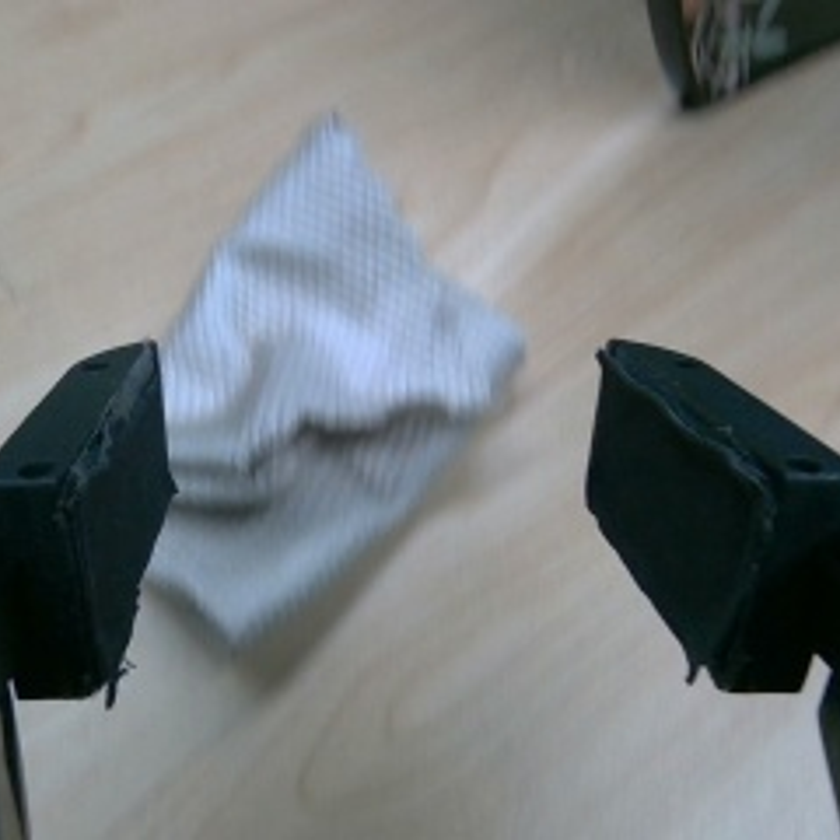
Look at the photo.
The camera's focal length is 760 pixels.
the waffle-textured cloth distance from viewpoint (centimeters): 17.4
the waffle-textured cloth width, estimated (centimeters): 10.2
